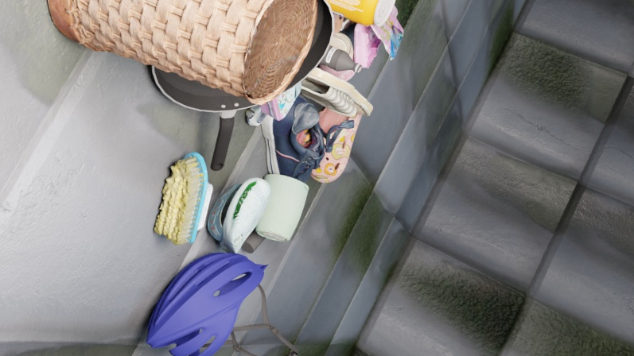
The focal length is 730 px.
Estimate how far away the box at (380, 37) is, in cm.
136.0
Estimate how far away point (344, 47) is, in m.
1.279
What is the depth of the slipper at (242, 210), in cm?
119.9
